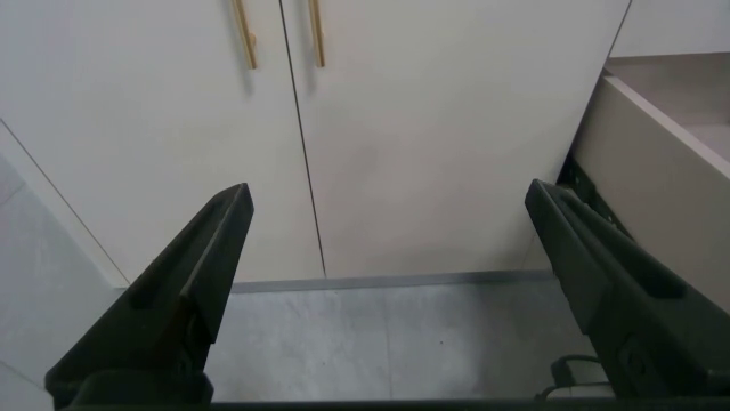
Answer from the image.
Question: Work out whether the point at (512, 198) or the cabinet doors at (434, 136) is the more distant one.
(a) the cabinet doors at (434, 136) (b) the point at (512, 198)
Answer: (b)

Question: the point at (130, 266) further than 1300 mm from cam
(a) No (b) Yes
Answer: (a)

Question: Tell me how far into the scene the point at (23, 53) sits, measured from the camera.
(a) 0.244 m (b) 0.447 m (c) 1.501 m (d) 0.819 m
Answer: (b)

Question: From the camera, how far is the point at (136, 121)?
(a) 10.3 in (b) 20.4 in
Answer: (b)

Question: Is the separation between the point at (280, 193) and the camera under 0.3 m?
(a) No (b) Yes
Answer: (a)

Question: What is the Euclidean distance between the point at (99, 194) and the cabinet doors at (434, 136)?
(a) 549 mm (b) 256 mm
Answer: (a)

